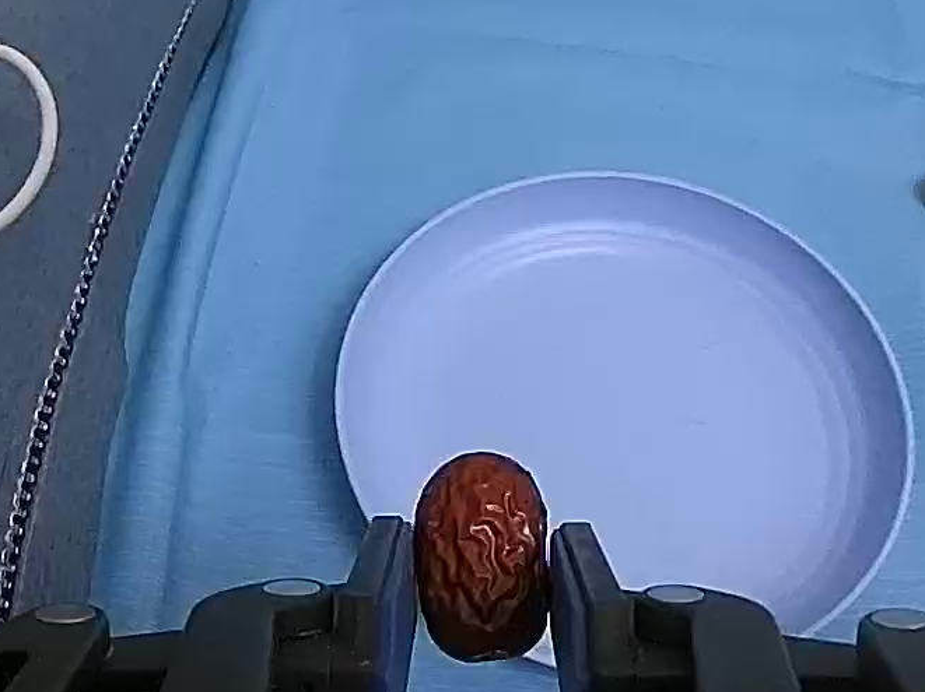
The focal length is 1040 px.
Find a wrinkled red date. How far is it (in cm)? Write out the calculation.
Pixel: (483, 522)
Endpoints: (476, 453), (484, 659)
Apparent size = sqrt((484 - 476)**2 + (659 - 453)**2) = 206 px
Physical size ~ 2.8 cm
Depth = focal length * physical size / apparent size = 1040 * 2.8 / 206 = 14.1 cm
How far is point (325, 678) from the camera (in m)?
0.094
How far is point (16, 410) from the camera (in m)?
0.285
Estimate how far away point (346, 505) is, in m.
0.337
